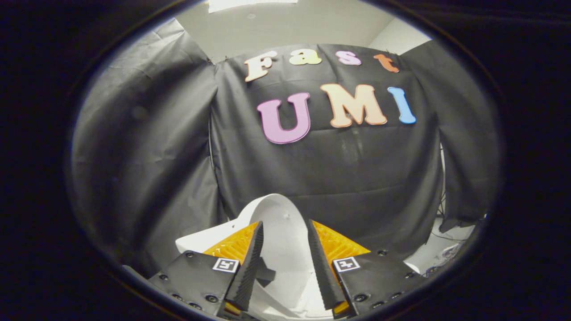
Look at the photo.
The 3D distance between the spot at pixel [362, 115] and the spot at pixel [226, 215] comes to 87.0 centimeters.
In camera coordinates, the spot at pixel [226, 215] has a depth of 61.4 centimeters.
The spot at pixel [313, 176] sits 69.7 centimeters from the camera.
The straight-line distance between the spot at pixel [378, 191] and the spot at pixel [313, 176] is 35.4 centimeters.
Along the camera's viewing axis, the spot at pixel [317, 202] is 69.8 centimeters out.
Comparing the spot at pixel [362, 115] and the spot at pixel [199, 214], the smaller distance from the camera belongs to the spot at pixel [199, 214].
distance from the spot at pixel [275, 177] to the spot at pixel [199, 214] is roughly 41.5 centimeters
